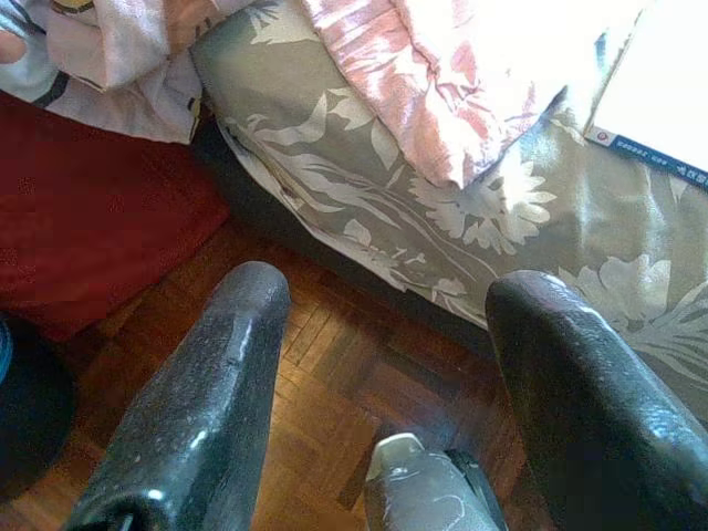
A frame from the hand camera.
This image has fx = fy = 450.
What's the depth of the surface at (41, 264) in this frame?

0.562 m.

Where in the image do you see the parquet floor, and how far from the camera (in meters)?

(332, 365), 0.693 m

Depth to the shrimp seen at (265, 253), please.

Not found.

